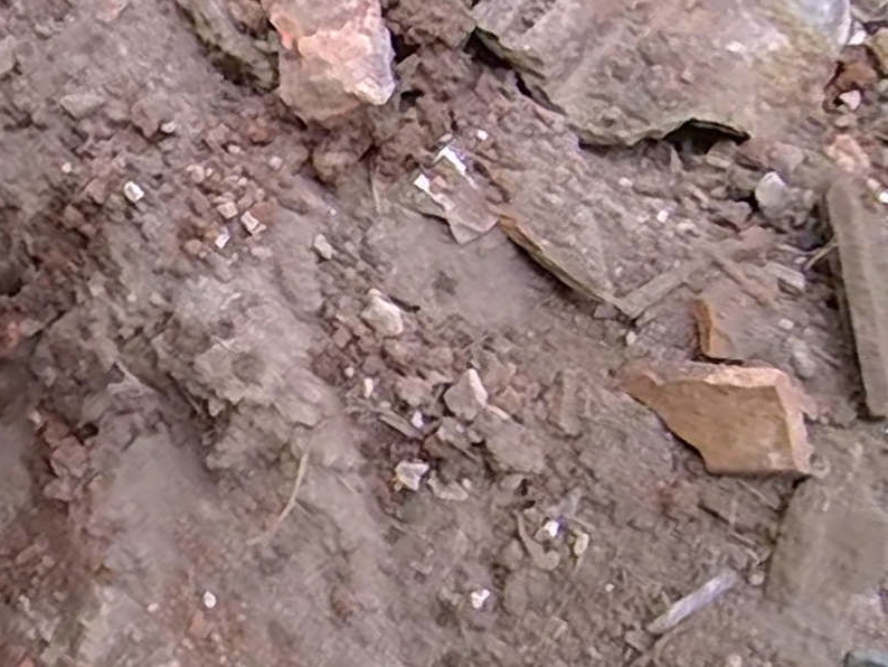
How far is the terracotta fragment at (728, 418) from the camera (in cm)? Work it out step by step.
Endpoints: (622, 386), (804, 398)
Actual span: about 11.0 cm
Span in the image = sqrt((804 - 622)^2 + (398 - 386)^2) = 182 px
Focal length: about 860 px
Depth = focal length * actual span / span in the image = 860 * 11.0 / 182 = 52.0 cm
